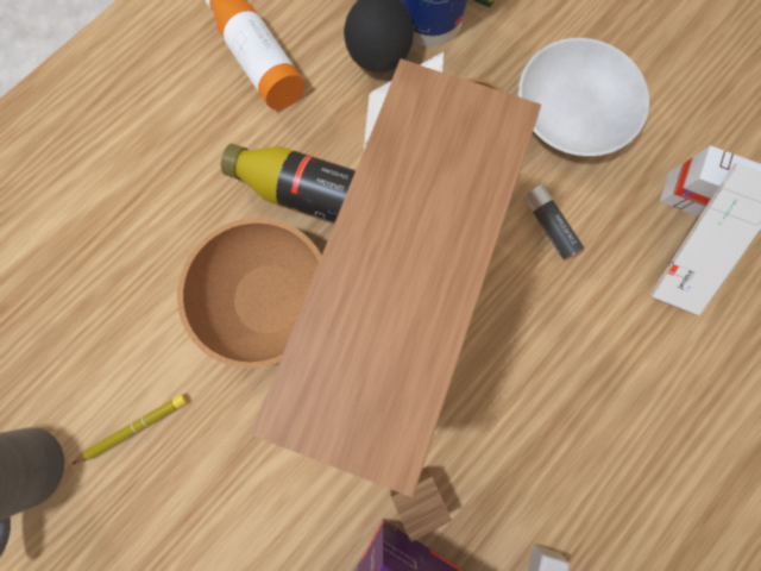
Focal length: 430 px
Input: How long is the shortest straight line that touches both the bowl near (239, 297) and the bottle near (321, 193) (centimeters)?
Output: 2.3 centimeters.
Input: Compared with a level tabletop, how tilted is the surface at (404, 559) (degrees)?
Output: 90°.
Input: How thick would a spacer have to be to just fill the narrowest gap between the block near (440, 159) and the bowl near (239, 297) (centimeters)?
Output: 1.1 centimeters.
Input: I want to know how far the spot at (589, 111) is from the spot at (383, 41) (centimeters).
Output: 21.5 centimeters.
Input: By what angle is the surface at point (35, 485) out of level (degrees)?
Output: 90°.
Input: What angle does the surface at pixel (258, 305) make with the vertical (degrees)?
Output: 90°.
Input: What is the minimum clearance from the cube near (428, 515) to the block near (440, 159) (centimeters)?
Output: 3.7 centimeters.
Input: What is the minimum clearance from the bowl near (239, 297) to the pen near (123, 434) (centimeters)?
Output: 5.7 centimeters.
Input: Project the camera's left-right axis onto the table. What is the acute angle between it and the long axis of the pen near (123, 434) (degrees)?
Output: 31°.
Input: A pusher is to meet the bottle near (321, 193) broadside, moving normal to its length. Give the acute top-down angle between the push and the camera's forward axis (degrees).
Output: 19°.
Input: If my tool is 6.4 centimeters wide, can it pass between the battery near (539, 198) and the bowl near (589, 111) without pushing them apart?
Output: No.
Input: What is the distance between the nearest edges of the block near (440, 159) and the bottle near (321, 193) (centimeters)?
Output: 0.5 centimeters.
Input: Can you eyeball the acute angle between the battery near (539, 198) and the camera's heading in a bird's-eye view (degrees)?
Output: 28°.
